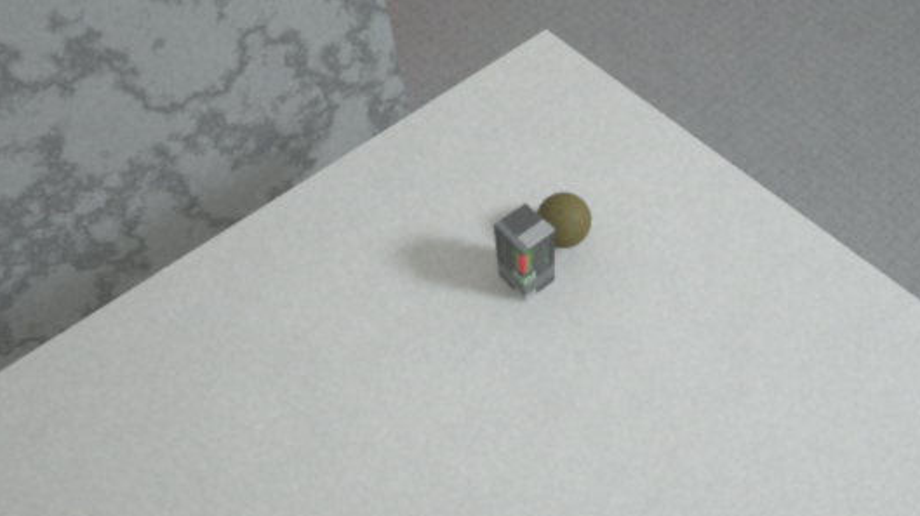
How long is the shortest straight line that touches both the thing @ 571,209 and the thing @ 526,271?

0.4 in

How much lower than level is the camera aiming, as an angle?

55°

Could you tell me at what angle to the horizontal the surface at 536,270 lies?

90°

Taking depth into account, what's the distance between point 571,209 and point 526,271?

2.5 in

